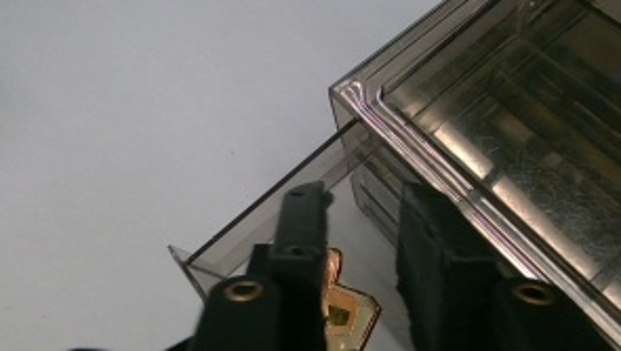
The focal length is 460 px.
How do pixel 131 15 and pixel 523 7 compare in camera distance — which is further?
pixel 131 15

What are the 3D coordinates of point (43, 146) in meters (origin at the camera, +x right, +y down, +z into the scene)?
(-0.158, -0.017, 0.270)

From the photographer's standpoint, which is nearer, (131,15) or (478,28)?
(478,28)

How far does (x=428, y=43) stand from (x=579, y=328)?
0.295ft

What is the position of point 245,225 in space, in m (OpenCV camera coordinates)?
(-0.015, 0.012, 0.107)

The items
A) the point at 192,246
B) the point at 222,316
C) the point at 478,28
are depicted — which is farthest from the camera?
the point at 192,246

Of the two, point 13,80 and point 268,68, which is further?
point 13,80

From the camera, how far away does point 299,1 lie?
0.890 feet

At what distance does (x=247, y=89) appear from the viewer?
25.7 centimetres

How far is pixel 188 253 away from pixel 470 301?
178 mm

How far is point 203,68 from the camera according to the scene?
26.8 centimetres

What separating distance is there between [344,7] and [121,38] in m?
0.141

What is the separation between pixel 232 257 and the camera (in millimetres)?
114

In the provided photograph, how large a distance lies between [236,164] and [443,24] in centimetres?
13.9

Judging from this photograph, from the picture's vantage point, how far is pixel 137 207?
0.243 meters

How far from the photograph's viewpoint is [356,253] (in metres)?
0.212

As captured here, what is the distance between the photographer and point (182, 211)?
0.237 metres

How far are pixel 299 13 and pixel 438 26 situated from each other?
0.153m

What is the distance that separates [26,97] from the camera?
286 mm

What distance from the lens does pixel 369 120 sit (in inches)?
4.78

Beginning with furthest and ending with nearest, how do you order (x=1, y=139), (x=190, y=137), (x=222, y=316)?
(x=1, y=139) → (x=190, y=137) → (x=222, y=316)

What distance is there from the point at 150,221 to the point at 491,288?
20.0 cm

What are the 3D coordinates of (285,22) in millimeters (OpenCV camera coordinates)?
(-15, -89, 268)
